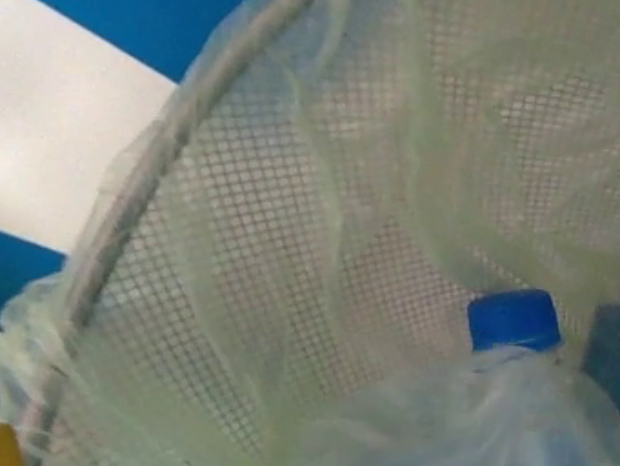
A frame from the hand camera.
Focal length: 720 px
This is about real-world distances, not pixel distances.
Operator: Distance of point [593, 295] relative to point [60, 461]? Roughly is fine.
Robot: I get 19 centimeters.
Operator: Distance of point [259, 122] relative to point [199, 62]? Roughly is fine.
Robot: I get 2 centimeters.
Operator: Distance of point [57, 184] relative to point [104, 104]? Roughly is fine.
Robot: I get 5 centimeters.
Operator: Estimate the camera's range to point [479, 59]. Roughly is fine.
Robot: It's about 17 centimeters away.
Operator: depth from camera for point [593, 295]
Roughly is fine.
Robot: Roughly 27 centimeters from the viewpoint.
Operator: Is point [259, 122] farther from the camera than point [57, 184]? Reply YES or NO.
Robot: NO.
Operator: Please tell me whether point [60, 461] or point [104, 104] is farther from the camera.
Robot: Farther: point [104, 104]
